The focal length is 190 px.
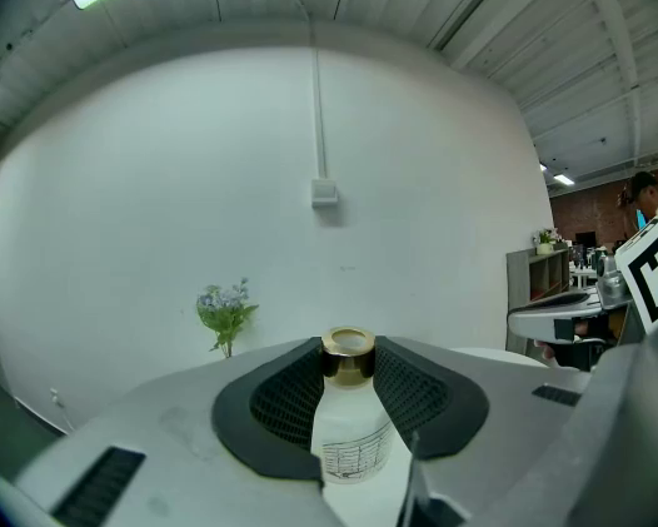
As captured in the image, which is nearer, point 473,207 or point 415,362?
point 415,362

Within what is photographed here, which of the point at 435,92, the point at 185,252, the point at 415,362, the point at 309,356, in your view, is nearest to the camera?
the point at 415,362

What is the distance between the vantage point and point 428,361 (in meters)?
0.071

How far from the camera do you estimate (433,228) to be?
2.267ft

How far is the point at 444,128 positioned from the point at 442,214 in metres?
0.489

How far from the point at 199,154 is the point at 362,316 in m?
0.812

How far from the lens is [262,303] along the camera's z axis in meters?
0.588

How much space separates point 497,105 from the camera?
83.2 cm

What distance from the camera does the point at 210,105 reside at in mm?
537

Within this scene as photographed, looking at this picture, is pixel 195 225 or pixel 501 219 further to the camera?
pixel 501 219

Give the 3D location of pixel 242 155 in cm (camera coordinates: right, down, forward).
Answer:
(-30.8, -36.6, 56.7)

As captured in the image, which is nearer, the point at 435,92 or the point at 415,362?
the point at 415,362

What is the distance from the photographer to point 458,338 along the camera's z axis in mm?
717

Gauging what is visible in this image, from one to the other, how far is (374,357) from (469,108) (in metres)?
1.467

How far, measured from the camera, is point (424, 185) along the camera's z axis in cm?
68.5

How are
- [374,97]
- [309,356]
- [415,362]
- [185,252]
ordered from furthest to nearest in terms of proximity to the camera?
[374,97] > [185,252] > [309,356] > [415,362]

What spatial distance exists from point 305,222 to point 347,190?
185 mm

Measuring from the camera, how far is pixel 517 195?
2.676 feet

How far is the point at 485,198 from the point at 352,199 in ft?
2.443

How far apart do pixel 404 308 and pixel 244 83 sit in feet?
3.681

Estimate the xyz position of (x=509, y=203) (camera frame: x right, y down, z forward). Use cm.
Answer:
(105.9, -33.5, 79.6)

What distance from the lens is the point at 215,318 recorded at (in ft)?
1.350

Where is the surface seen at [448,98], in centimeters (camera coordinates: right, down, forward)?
(68.1, -94.9, 72.9)
